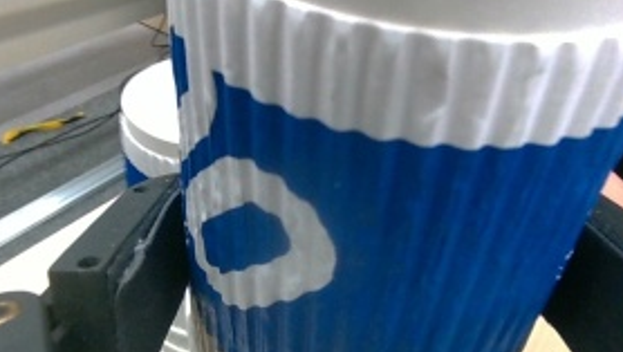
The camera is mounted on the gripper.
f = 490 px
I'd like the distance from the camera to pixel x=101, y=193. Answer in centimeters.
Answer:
156 centimeters
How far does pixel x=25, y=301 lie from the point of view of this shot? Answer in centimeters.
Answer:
7 centimeters
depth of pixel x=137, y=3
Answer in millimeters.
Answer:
1963 millimeters
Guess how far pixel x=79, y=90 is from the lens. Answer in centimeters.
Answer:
200 centimeters
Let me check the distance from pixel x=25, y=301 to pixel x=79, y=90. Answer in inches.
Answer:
85 inches
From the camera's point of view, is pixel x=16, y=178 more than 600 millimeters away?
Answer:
Yes
